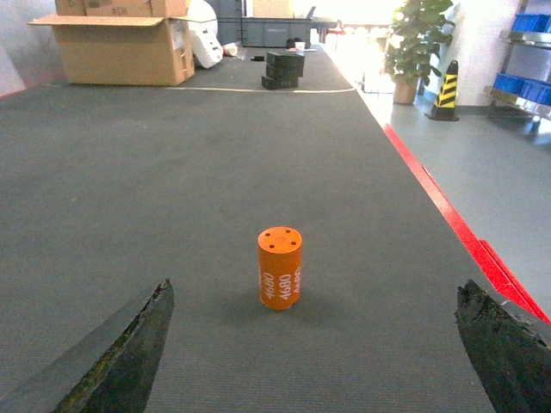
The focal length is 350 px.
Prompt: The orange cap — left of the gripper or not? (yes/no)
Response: Yes

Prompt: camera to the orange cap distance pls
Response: 34.3 cm

